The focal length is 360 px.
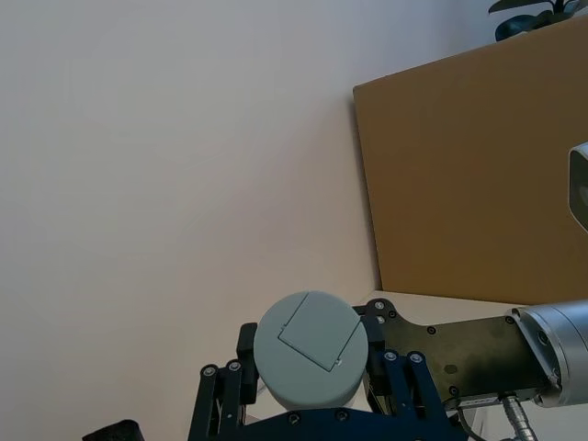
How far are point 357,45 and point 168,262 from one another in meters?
0.743

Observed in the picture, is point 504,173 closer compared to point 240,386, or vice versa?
point 240,386

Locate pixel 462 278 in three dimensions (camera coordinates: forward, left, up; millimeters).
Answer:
(821, -380, -145)

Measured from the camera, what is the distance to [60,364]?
403 mm

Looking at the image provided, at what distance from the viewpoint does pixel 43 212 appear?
398mm

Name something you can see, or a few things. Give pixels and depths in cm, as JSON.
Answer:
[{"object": "brown cardboard box", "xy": [478, 184], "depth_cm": 74.8}]

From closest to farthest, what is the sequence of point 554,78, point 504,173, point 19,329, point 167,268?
point 19,329 → point 167,268 → point 554,78 → point 504,173

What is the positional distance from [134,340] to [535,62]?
787 millimetres

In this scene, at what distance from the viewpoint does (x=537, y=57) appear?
0.632 metres

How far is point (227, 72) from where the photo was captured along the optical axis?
23.70 inches

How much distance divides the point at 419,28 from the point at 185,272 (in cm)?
122.9

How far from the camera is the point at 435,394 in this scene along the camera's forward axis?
0.490 feet

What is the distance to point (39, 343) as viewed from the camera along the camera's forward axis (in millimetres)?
389

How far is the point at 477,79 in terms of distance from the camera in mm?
698

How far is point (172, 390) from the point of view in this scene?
0.507 meters

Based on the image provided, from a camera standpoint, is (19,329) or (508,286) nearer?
(19,329)

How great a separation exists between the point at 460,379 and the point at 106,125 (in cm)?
46.4

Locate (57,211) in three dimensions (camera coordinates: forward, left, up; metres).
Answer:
(0.409, 0.271, 0.004)
